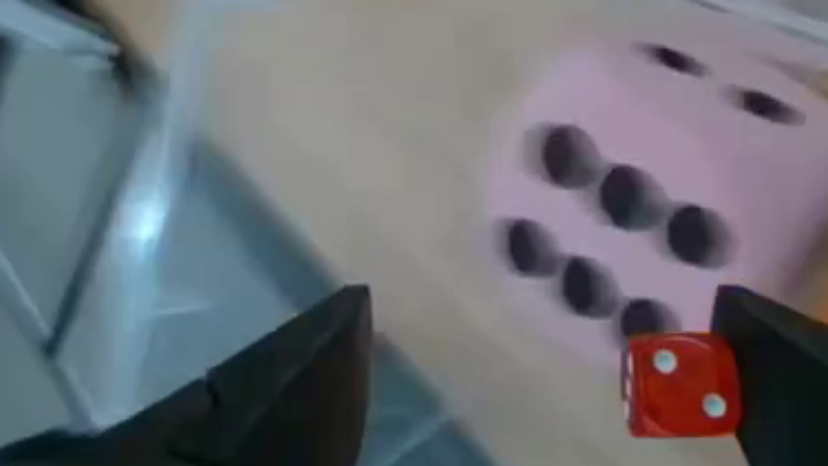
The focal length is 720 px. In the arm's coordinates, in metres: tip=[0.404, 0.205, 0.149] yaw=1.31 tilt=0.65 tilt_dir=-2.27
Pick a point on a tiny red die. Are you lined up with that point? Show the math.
Tiny red die: pixel (678, 387)
Going straight down, the gripper lands at: (692, 254)
Error right in the image ≈ 0.021 m
Error up in the image ≈ -0.006 m
Image right, in the arm's axes = (cos(yaw), sin(yaw)) = (cos(1.31), sin(1.31)) = (0.258, 0.966)
Image up, in the arm's axes = (-sin(yaw), cos(yaw)) = (-0.966, 0.258)
Move = error right · image right + error up · image up = 0.021 · (0.258, 0.966) + (-0.006) · (-0.966, 0.258) = (0.011, 0.019) m
New position = tip + move = (0.404, 0.205) + (0.011, 0.019) = (0.415, 0.224) m
Length of the move = √(0.011² + 0.019²) = 0.022 m
Lined up (within 0.02 m)? 0.022 ≥ 0.02, so no
